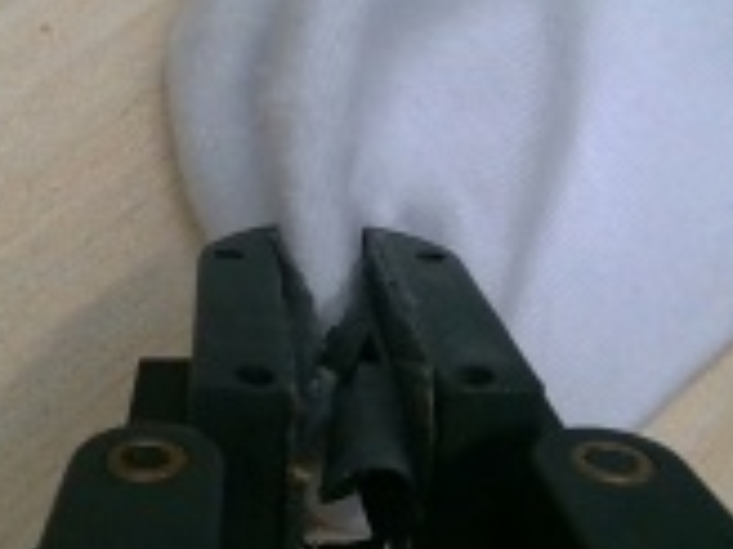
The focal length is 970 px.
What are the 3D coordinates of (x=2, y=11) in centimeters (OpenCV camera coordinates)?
(-4.6, -3.3, 11.6)

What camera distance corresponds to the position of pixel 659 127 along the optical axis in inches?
5.46

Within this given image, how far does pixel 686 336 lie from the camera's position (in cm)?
13.2

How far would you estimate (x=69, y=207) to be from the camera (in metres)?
0.111

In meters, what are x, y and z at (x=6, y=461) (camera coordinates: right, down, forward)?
(-0.039, 0.020, 0.101)

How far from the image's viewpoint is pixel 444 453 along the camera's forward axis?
75 millimetres

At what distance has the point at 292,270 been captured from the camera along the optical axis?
97 mm

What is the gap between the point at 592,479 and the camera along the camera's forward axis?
7.1 centimetres

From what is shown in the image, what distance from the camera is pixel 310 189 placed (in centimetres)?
9.9

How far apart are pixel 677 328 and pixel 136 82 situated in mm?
77

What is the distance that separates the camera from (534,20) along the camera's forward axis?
13.4 cm

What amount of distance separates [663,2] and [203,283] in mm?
89

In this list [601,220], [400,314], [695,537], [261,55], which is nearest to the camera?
[695,537]

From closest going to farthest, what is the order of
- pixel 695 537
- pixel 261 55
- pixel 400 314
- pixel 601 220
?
pixel 695 537, pixel 400 314, pixel 261 55, pixel 601 220

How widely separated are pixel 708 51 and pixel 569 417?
60mm

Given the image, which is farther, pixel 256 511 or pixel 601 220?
pixel 601 220

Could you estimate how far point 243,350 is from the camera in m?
0.078

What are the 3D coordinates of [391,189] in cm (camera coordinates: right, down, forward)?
(0.2, -0.9, 10.4)

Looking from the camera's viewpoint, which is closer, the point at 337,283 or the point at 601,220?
the point at 337,283

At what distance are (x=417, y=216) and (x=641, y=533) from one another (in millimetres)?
47

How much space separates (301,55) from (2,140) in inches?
1.51

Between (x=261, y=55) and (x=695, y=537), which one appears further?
(x=261, y=55)

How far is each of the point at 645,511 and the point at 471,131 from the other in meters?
0.055
